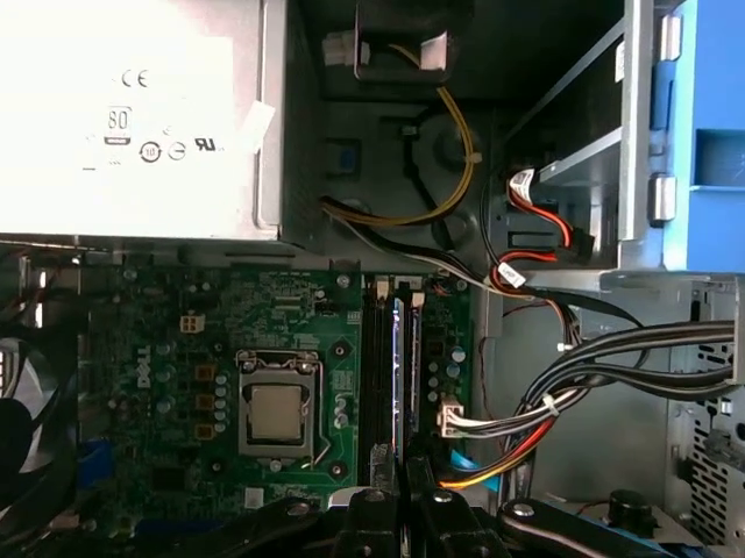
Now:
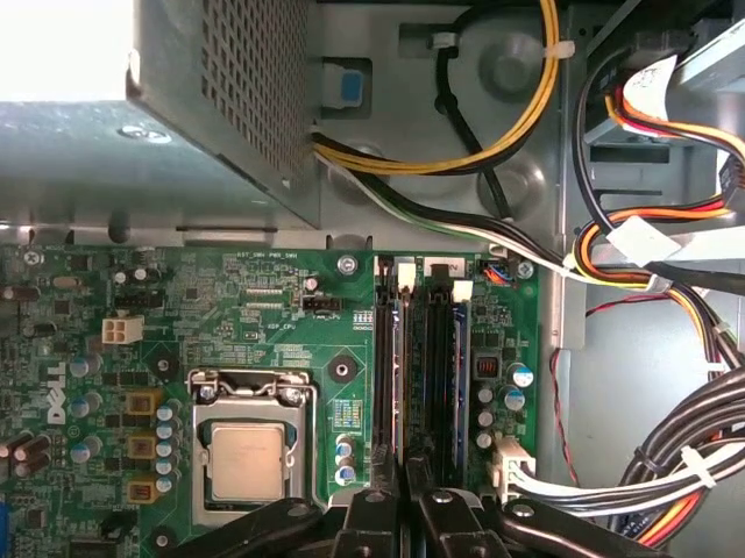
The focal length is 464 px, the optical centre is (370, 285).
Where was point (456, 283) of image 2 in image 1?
[414, 294]
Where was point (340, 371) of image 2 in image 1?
[338, 352]
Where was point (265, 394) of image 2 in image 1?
[288, 367]
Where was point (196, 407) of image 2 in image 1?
[241, 375]
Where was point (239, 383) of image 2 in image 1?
[270, 359]
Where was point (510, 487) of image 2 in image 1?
[447, 424]
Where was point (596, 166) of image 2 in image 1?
[511, 216]
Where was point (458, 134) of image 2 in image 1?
[419, 192]
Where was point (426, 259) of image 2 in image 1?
[396, 278]
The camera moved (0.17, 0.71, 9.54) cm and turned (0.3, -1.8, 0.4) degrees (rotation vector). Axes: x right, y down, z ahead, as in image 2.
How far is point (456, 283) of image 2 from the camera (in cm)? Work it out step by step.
In image 1: (414, 294)
Lens distortion: small
Without the rotation = (414, 294) rotated by (-0.3, 1.8, -0.4) degrees = (429, 296)
Disparity in x = 429 - 456 = -27 px
Pixels from centre = 429 - 370 = 59 px
Depth = (focal length * move right - pixels from centre * move ahead) / disparity = (464 * 0.17 - 59 * 9.54) / (-27) = (78.88 - 562.86) / (-27) = -483.98 / (-27) = 17.9 cm
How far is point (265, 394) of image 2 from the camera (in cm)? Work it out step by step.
In image 1: (288, 367)
Lens distortion: small
Without the rotation = (288, 367) rotated by (-0.3, 1.8, -0.4) degrees = (303, 370)
Disparity in x = 303 - 265 = 38 px
Pixels from centre = 303 - 370 = -67 px
Depth = (focal length * move right - pixels from centre * move ahead) / disparity = (464 * 0.17 - (-67) * 9.54) / 38 = (78.88 - (-639.18)) / 38 = 718.06 / 38 = 18.9 cm
